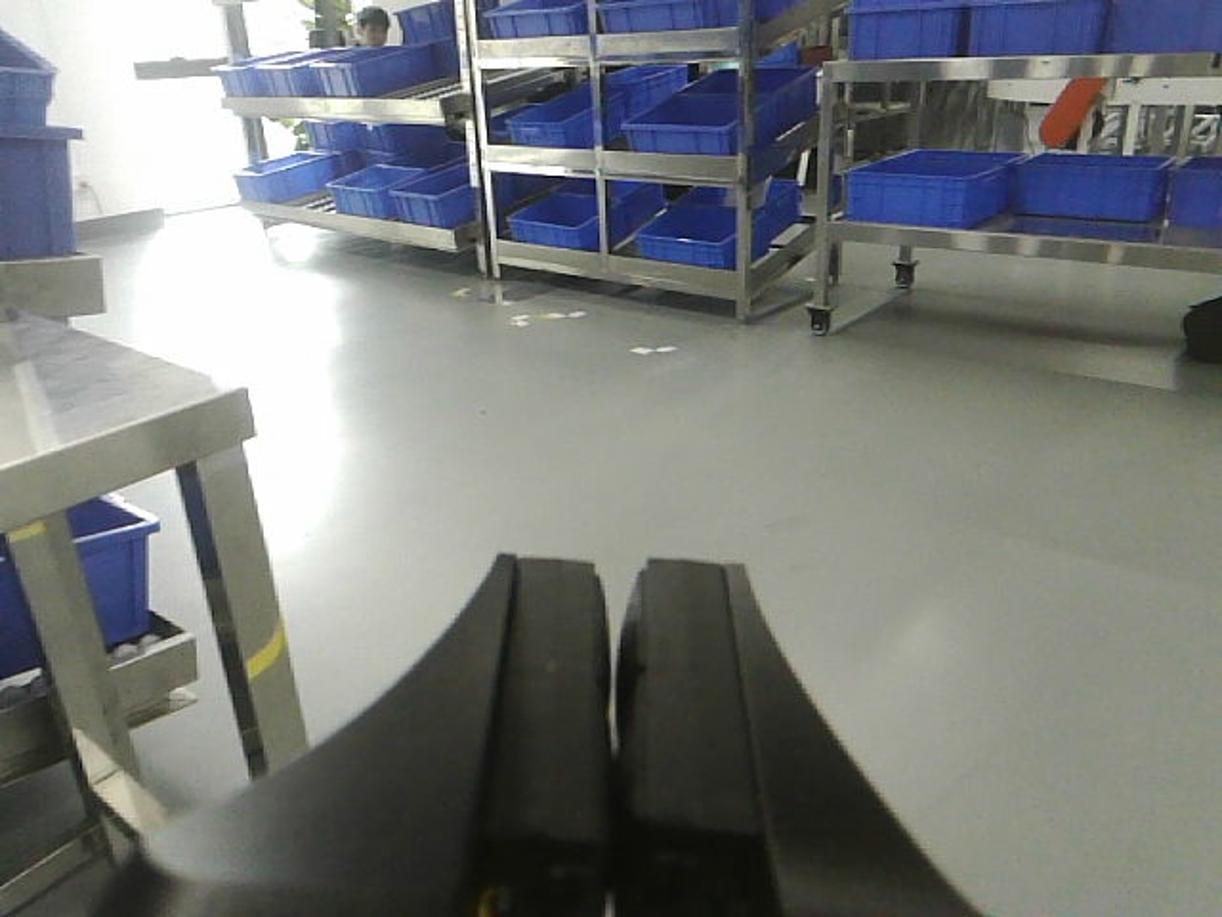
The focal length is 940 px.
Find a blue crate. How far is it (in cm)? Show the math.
Pixel: (1121, 190)
Opposite edges: (1091, 218), (1094, 155)
Apparent span = √((1094 − 1091)² + (218 − 155)²) = 63 px
True span ≈ 18.6 cm
Depth = focal length × true span ÷ apparent span = 940 × 18.6 ÷ 63 = 277.5 cm
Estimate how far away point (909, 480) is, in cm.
209.6
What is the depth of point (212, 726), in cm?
144.5
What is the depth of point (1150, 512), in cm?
191.6
